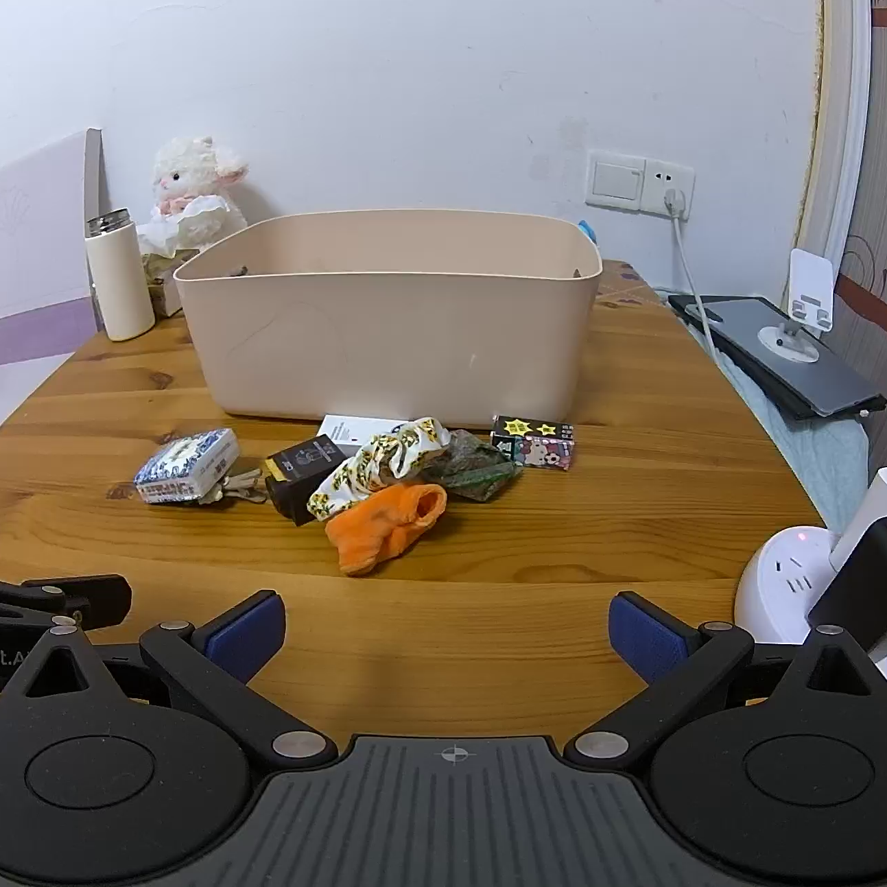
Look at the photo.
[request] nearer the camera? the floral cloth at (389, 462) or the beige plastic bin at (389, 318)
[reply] the floral cloth
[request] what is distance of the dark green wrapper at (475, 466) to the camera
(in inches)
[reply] about 11.5in
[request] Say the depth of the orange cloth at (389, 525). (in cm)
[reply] about 25.6cm
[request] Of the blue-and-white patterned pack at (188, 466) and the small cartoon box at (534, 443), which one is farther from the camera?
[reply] the small cartoon box
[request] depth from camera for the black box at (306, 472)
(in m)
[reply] about 0.275m
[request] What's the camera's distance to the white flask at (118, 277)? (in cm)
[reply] about 46.0cm
